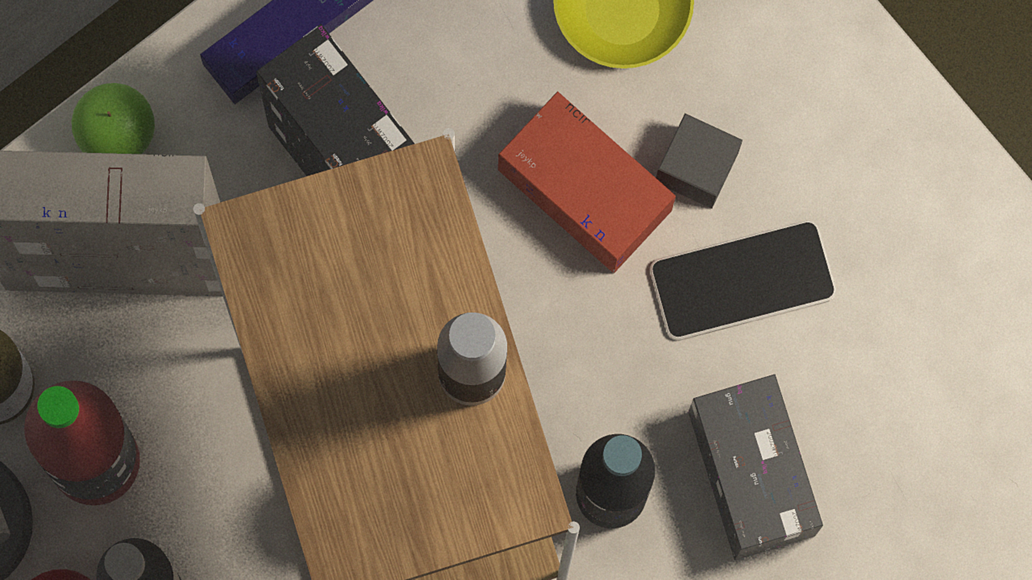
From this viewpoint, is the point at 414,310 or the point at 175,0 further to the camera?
the point at 175,0

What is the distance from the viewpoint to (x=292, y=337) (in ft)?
8.623

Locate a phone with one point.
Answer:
(742,280)

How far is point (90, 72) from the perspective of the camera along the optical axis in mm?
4094

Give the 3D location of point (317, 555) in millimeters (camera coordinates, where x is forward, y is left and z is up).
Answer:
(2601, 135, -181)

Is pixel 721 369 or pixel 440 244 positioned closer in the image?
pixel 440 244

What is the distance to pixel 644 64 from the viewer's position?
3.240m

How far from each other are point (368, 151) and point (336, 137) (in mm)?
28

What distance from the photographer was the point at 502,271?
3239 mm

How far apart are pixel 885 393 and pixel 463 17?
0.484 metres

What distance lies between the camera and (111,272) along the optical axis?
313.8cm

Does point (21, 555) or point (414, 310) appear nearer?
point (414, 310)

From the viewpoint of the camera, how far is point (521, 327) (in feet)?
10.600

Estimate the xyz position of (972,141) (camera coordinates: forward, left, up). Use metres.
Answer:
(3.266, -0.391, 0.127)

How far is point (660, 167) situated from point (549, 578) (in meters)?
0.458

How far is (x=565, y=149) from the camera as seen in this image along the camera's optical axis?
319.4 centimetres

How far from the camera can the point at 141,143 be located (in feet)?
10.528

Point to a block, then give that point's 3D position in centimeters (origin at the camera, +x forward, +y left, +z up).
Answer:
(698, 160), at (320.4, -15.3, 10.9)

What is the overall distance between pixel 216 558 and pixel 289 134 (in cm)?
36.1
